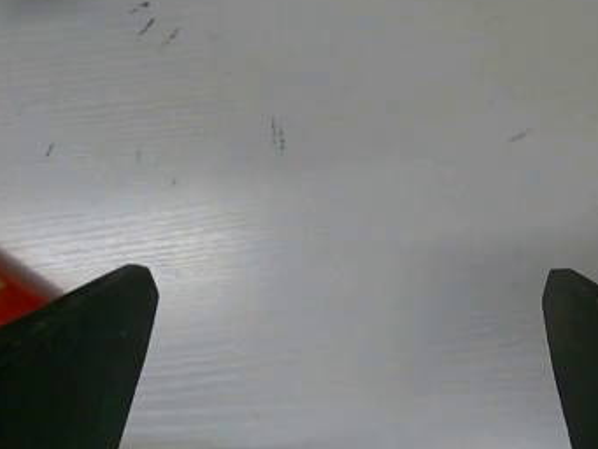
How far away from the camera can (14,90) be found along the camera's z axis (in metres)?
0.36

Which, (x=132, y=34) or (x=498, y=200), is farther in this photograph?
(x=132, y=34)

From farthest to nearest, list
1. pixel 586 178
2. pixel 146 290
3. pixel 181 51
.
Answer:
pixel 181 51
pixel 586 178
pixel 146 290

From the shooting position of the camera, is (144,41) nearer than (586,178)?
No

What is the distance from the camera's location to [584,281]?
0.416ft

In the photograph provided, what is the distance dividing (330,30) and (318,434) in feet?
0.65

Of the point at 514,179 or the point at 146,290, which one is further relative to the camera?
the point at 514,179

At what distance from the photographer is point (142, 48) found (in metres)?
0.36

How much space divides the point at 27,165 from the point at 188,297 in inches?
4.20

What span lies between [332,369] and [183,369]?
0.07 m

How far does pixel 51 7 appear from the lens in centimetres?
36.3

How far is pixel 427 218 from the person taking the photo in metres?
0.33

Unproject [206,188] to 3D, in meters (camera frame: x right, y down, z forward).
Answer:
(-0.045, -0.018, 0.349)

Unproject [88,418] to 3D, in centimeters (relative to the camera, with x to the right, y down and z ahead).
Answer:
(-3.5, 3.3, 12.3)

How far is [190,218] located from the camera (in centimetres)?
35.0

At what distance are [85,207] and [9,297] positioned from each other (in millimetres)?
54

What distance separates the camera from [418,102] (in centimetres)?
33.5

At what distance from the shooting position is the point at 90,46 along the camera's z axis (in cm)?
36.0

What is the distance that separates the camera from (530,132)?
1.071 feet

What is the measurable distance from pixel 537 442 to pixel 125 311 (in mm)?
252

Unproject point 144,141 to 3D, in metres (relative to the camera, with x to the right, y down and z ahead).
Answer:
(-0.077, -0.042, 0.354)

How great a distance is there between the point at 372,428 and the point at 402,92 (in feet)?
0.54

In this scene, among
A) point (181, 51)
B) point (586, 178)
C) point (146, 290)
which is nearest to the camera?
point (146, 290)
